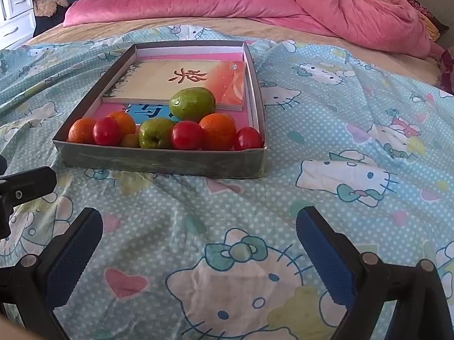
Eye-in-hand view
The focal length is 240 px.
Next: the green apple at (155, 131) or the green fruit at (191, 103), which is closer to the camera?
[1] the green fruit
[2] the green apple
[2]
Camera distance of the blue cartoon-print bedsheet at (200, 275)?
[1] 0.147 metres
[2] 0.095 metres
[3] 0.228 metres
[4] 0.061 metres
[1]
How wide does the hand have to open to take the green apple at (155, 131)?
[1] 0.061 metres
[2] 0.123 metres
[3] 0.015 metres
[4] 0.030 metres
[4]
